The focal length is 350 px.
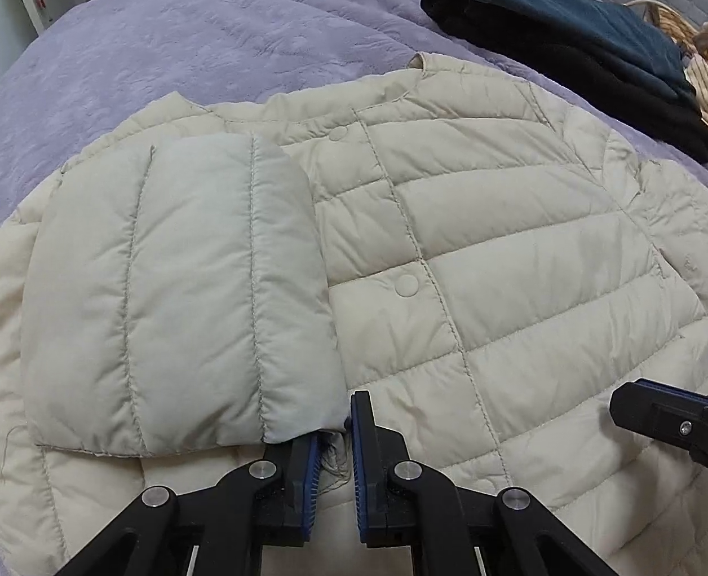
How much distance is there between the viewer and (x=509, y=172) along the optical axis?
172mm

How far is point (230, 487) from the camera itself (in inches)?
2.28

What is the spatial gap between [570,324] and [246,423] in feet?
0.46

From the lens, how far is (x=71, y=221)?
100 millimetres

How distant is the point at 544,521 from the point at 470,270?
0.11 meters

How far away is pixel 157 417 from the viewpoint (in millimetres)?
82

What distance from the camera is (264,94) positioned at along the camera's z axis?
0.23m

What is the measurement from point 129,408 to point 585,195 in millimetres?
248

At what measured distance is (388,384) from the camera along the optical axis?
12.5cm

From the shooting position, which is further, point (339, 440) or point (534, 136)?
point (534, 136)

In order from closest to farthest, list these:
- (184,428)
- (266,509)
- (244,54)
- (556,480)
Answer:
(266,509)
(184,428)
(556,480)
(244,54)

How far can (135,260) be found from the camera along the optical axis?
0.09 m

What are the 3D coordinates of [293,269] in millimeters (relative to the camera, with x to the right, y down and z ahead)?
(-18, -6, 105)

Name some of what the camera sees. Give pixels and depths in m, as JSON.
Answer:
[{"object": "bed", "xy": [166, 40], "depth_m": 0.317}, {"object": "cream quilted puffer jacket", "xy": [476, 266], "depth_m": 0.147}]

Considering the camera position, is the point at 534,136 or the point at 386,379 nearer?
the point at 386,379

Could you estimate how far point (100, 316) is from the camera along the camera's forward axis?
87mm

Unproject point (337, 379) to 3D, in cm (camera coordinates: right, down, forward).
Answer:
(-0.5, 2.8, 10.2)

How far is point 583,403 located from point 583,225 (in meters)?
0.10
